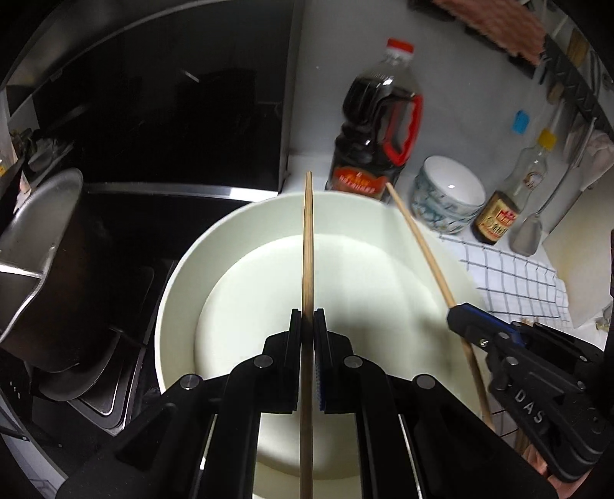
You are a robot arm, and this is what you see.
The white pot at [177, 276] vs the spot at [406, 103]: is the first one farther from the camera?

no

Roughly how far is the spot at [170, 115] from the white pot at [177, 276] in the actual scene (inches)? Tell me briefly.

Estimated: 9.5 inches.

How far away does the spot at [415, 113] sit from the point where this was shot (inches)? Answer in a sentence.

The camera is 8.3 inches from the spot at [415, 113].

Checking: how far is the spot at [223, 61] from the spot at [405, 312] (inches)? Tell me briefly.

roughly 13.9 inches

Is the distance from the camera to the spot at [170, 115] greater than the distance to the spot at [223, 61]?

yes

